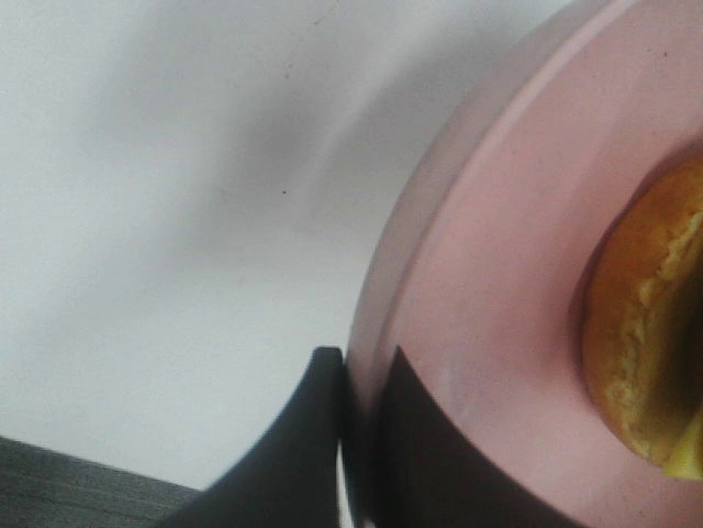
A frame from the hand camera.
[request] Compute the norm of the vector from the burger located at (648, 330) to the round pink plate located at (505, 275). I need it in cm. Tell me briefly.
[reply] Straight line: 3.7 centimeters.
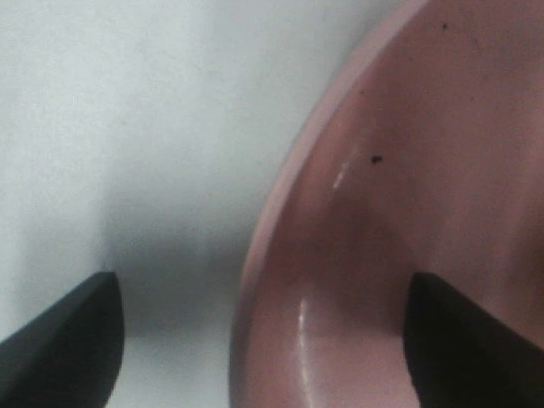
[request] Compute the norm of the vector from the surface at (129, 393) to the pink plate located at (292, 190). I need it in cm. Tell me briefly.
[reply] Straight line: 6.8 centimeters.
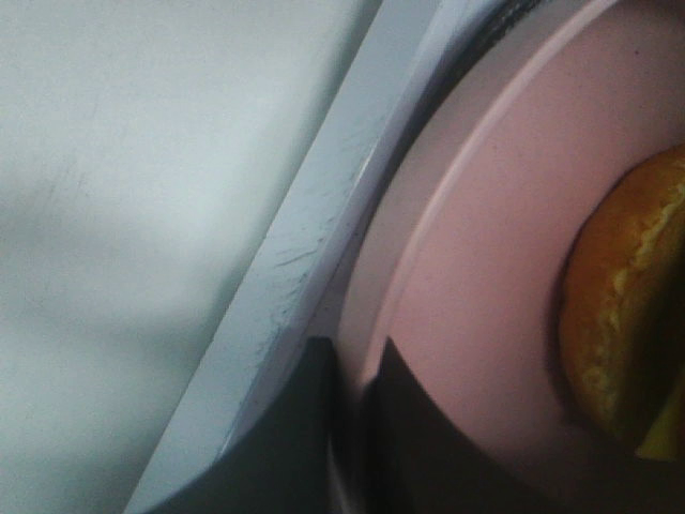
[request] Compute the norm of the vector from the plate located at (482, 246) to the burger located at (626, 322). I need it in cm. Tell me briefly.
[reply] Straight line: 4.2 centimeters.
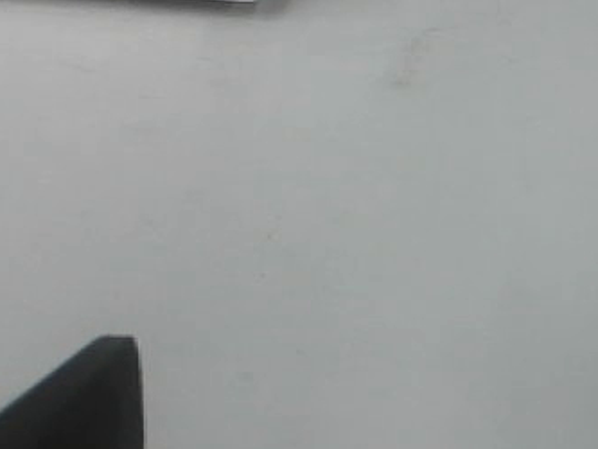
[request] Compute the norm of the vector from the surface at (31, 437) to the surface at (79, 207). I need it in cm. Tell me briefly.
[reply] Straight line: 36.9 centimeters.
